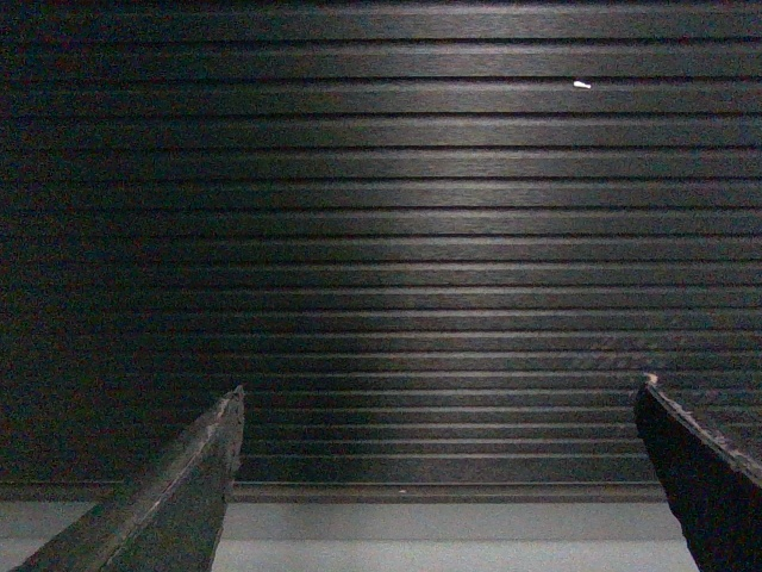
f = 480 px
(1) the move, not forward, that aims the claw at the small white fleck at [581, 85] (m)? Reply in plain English.
Solution: It needs 0.114 m right and 0.032 m up.
(2) How far does the hand have to reach forward to get level with the small white fleck at [581, 85] (m)? Reply in plain English.
Solution: 0.271 m along the approach axis.
